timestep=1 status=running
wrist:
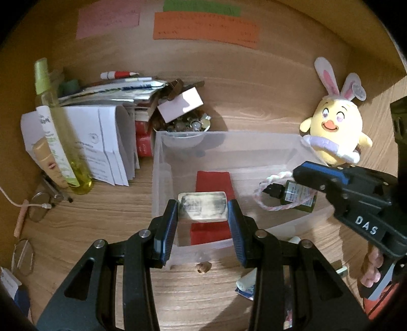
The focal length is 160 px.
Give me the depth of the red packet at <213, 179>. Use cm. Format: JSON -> {"result_cm": 24.5}
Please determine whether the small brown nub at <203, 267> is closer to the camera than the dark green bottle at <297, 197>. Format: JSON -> {"result": true}
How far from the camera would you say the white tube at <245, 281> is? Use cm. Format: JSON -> {"result_cm": 12.2}
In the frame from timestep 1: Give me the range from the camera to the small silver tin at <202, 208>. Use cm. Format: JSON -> {"result_cm": 11.8}
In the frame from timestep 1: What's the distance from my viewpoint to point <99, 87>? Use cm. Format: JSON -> {"result_cm": 18.1}
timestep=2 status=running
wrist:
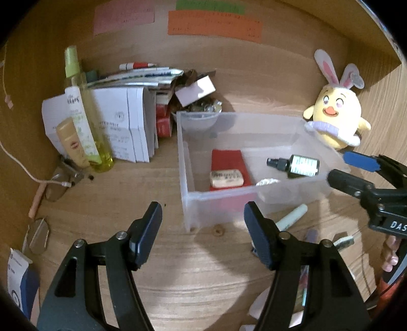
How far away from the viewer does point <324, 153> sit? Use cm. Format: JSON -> {"result_cm": 22.2}
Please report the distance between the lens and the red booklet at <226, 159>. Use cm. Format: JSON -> {"result_cm": 26.1}
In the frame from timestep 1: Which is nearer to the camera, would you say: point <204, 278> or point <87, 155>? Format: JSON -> {"result": "point <204, 278>"}
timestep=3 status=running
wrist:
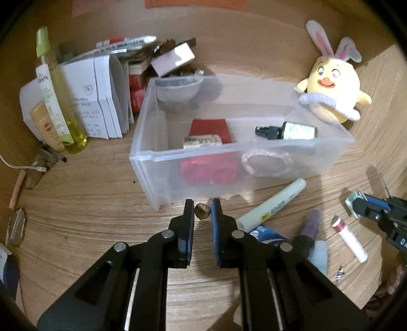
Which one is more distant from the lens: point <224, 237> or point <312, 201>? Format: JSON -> {"result": "point <312, 201>"}
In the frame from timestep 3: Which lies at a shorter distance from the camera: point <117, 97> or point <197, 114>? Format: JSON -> {"result": "point <117, 97>"}
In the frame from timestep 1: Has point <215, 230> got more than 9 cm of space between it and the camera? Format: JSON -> {"result": true}
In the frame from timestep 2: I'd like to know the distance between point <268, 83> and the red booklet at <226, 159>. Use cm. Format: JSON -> {"result_cm": 24.6}
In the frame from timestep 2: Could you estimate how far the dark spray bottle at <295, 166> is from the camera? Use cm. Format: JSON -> {"result_cm": 21.6}
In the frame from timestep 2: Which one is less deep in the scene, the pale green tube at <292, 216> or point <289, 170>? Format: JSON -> {"result": "pale green tube at <292, 216>"}
